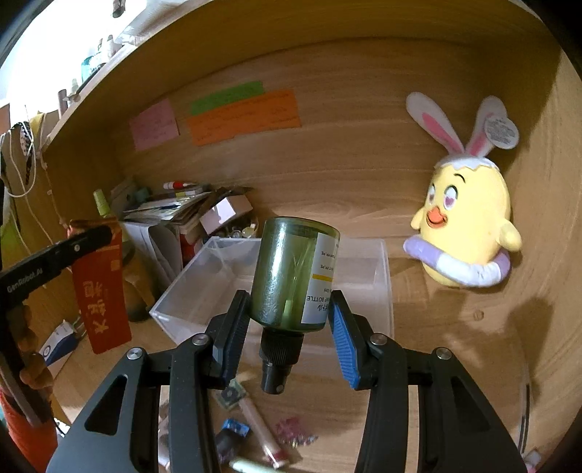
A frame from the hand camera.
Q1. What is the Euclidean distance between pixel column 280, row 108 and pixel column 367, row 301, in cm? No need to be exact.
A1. Estimated: 32 cm.

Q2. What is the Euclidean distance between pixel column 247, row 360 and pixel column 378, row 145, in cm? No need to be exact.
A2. Estimated: 35 cm.

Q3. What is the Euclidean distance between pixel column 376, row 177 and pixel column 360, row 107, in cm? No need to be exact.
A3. Estimated: 12 cm.

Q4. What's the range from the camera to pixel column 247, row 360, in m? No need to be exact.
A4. Roughly 0.23 m.

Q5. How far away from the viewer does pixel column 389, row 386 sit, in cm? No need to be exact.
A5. Estimated at 5 cm.

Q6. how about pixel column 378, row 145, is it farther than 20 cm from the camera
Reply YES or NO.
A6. YES.

